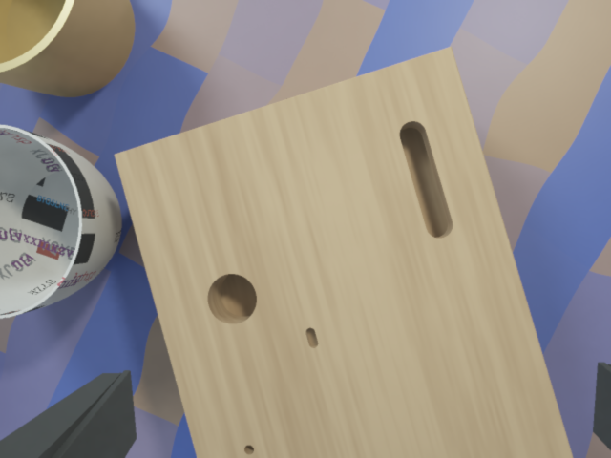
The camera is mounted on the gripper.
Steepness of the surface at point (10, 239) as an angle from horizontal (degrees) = 65
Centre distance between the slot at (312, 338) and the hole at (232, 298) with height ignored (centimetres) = 4.0
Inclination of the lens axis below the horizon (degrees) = 83
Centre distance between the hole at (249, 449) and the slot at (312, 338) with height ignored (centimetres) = 5.9
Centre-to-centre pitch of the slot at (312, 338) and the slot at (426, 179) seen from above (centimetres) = 8.6
